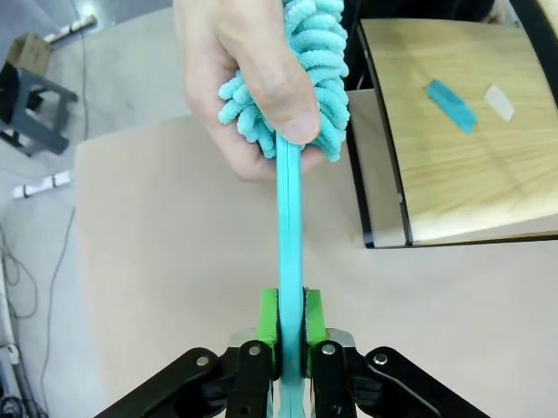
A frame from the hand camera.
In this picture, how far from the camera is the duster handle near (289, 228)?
~134 mm
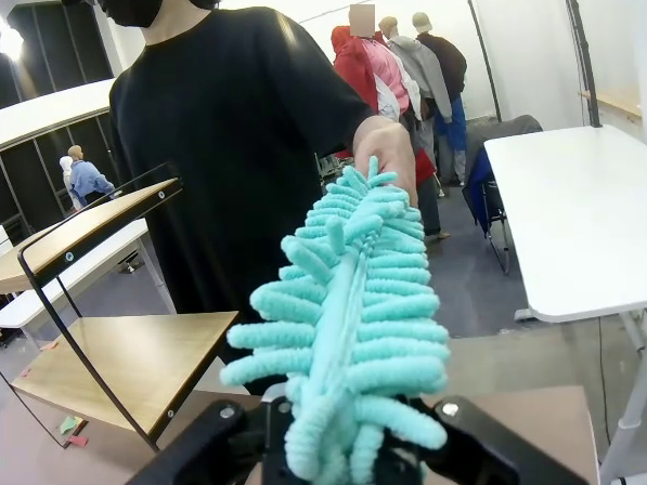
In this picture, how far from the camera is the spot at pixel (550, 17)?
~2630 mm
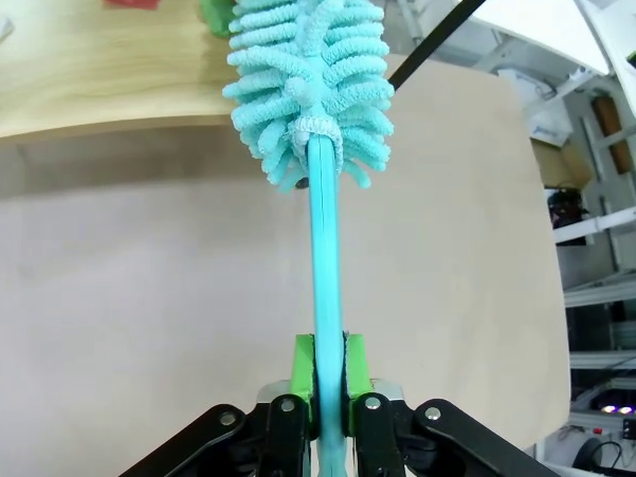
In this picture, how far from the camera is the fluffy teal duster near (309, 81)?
~129 mm
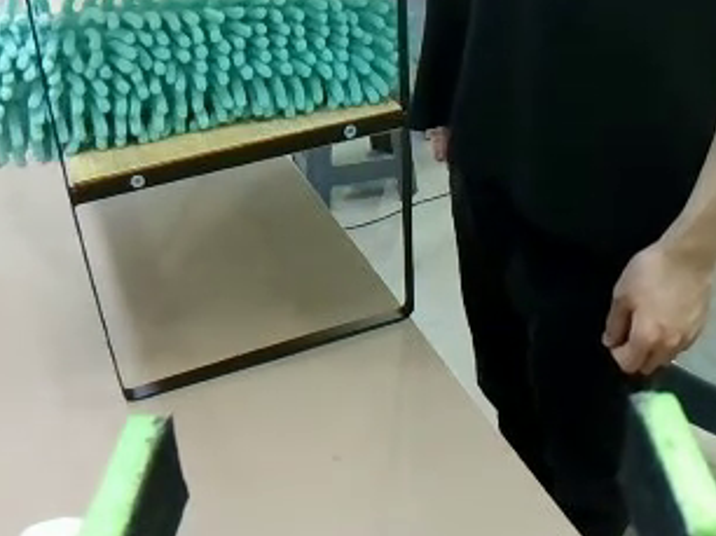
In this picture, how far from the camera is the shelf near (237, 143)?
~474 mm
